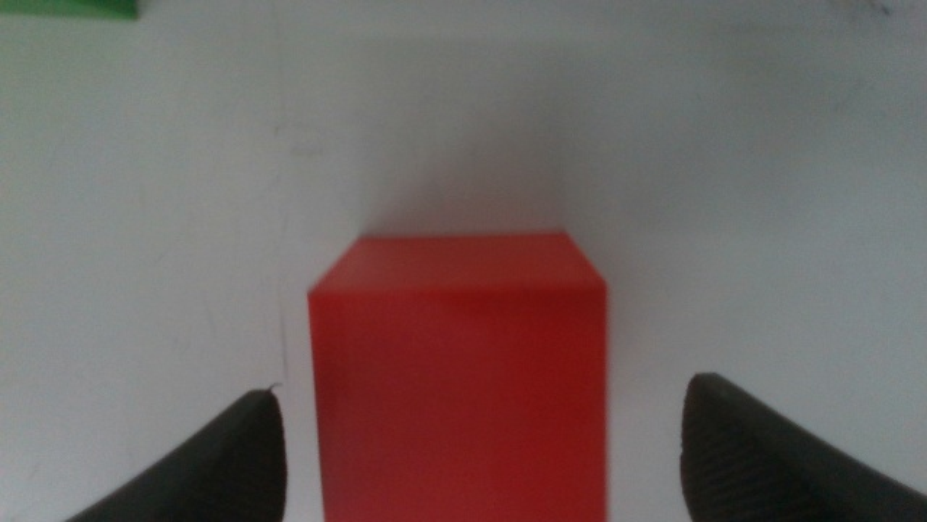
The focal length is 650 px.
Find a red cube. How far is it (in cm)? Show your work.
Pixel: (456, 379)
Endpoints: (315, 377), (606, 377)
Apparent size = 606 - 315 = 291 px
Actual size ≈ 5.4 cm
Distance from the camera = focal length × actual size / apparent size = 650 × 5.4 / 291 = 12.1 cm
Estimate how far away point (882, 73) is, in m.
0.144
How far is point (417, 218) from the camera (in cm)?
15.2
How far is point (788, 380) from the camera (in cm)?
15.9
